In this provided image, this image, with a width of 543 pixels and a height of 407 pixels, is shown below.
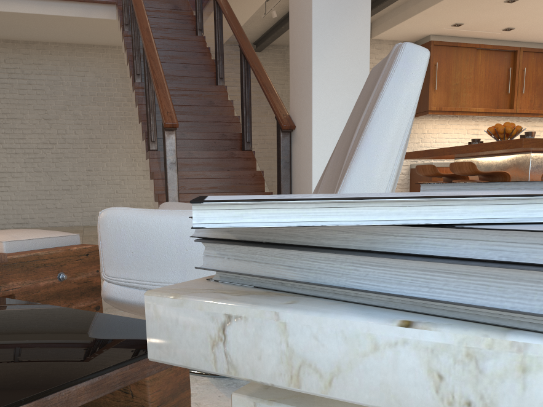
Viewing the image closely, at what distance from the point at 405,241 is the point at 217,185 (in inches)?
180

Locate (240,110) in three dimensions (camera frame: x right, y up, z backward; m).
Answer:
(-0.30, 0.90, -5.48)

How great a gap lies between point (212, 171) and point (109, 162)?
15.8 ft

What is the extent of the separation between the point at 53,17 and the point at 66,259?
6496mm

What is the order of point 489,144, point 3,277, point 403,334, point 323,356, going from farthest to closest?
point 489,144 > point 3,277 > point 323,356 > point 403,334

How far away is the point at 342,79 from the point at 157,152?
1.69 metres

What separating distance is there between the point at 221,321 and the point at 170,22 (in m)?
7.56

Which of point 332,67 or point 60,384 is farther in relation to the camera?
point 332,67

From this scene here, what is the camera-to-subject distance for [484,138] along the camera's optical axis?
31.5ft

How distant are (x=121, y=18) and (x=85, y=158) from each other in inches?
104

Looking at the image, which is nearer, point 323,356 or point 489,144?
point 323,356

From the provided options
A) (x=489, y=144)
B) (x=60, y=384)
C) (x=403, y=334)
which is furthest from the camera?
(x=489, y=144)

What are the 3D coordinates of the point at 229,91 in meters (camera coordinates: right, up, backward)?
(-0.45, 1.16, -5.88)

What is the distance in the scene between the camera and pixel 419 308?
33 cm

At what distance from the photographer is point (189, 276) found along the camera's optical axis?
1368 millimetres

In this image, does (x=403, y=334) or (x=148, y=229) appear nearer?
(x=403, y=334)

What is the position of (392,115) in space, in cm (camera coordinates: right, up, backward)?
(35, 25, -161)

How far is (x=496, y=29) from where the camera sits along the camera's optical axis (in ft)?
27.9

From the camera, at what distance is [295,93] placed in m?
4.24

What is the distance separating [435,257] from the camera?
307 millimetres

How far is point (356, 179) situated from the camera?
1.57 meters

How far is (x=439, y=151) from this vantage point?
5.31 m

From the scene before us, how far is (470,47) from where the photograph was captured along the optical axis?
8.90 m
